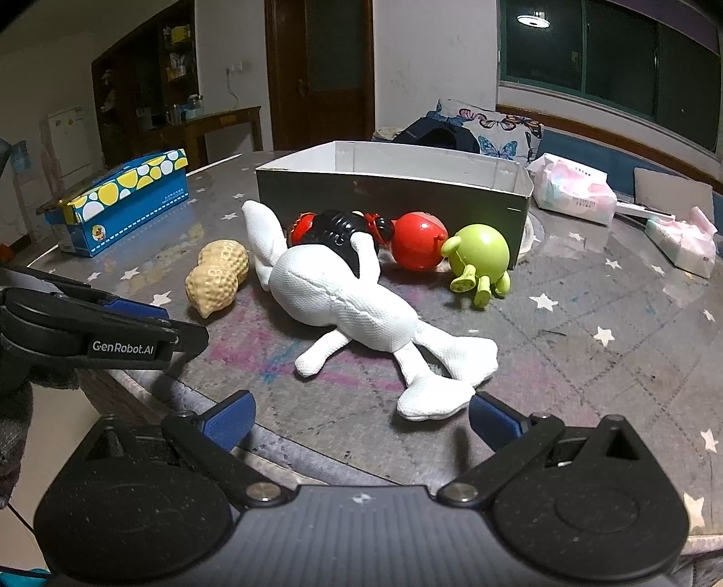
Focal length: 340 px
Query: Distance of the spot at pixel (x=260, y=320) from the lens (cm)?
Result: From where the picture was taken, the spot at pixel (x=260, y=320) is about 23.8 centimetres away.
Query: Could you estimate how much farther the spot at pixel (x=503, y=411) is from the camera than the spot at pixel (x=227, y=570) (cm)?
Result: The depth offset of the spot at pixel (x=503, y=411) relative to the spot at pixel (x=227, y=570) is 6.7 centimetres.
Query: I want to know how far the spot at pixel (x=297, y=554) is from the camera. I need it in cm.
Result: From where the picture was taken, the spot at pixel (x=297, y=554) is about 4.1 centimetres away.
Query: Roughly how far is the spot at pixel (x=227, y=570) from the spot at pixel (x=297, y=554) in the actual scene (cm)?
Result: The distance of the spot at pixel (x=227, y=570) from the spot at pixel (x=297, y=554) is about 1.1 centimetres.
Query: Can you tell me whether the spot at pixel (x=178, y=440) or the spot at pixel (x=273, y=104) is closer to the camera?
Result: Of the spot at pixel (x=178, y=440) and the spot at pixel (x=273, y=104), the lower depth value goes to the spot at pixel (x=178, y=440).
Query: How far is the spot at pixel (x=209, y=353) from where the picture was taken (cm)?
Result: From where the picture was taken, the spot at pixel (x=209, y=353) is about 21.0 centimetres away.
